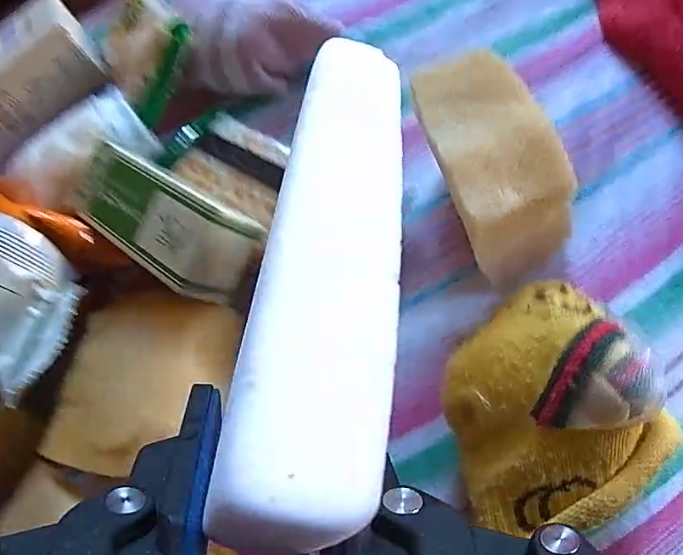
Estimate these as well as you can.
From where this photo was taken, how far away is the spot at pixel <78, 440> in cm? Answer in a sentence.
Judging by eye, the spot at pixel <78, 440> is 16.0 cm from the camera.
How far away does the spot at pixel <529, 54> sit from the point where this was shot in cm? Answer in a sentence.
The distance from the camera to the spot at pixel <529, 54> is 22.9 cm.
The spot at pixel <63, 65> closer than the spot at pixel <616, 405>? Answer yes or no.
No.
How far is the spot at pixel <572, 436> from me, looking through this camera in cm? Answer in a sentence.
The image puts the spot at pixel <572, 436> at a depth of 13.5 cm.
How far from the spot at pixel <410, 435> is the spot at pixel <497, 27> in cm? Answer in a sentence.
The segment joining the spot at pixel <497, 27> and the spot at pixel <410, 435> has a length of 20.1 cm.
Is it the spot at pixel <497, 27> or the spot at pixel <410, 435> that's farther from the camera? Answer in a sentence.
Seen from the camera, of the spot at pixel <497, 27> and the spot at pixel <410, 435> the further one is the spot at pixel <497, 27>.
